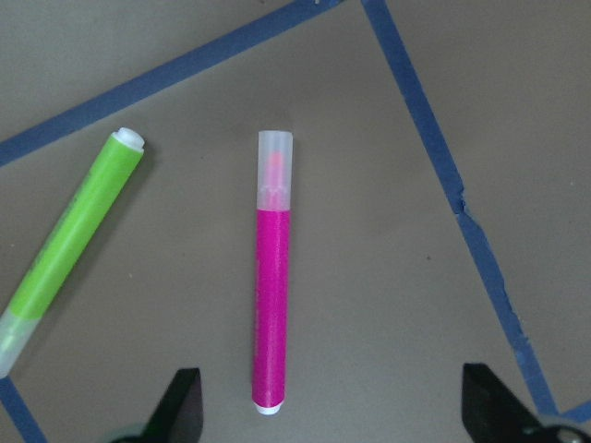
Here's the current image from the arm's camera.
the point at (x=578, y=230) depth ... 8 in
the point at (x=207, y=331) z distance from camera ... 8 in
depth to the point at (x=232, y=417) ... 8 in
camera-to-point at (x=509, y=237) distance ... 8 in
3D distance between the point at (x=509, y=237) and the point at (x=47, y=110) ... 9 in
depth at the point at (x=355, y=70) ... 8 in
